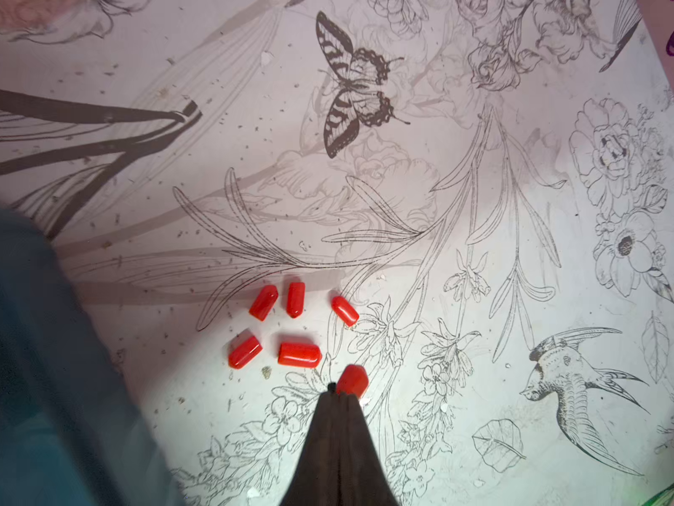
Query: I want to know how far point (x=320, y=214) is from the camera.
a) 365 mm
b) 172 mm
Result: b)
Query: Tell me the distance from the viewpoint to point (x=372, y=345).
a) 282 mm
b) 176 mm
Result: b)
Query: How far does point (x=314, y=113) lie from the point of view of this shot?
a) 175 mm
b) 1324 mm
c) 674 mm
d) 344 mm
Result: a)
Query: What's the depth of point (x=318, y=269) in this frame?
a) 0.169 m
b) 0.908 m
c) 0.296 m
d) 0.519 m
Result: a)
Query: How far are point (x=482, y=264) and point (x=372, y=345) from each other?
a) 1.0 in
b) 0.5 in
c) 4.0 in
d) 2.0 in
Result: c)
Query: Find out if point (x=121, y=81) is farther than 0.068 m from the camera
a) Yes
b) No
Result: a)
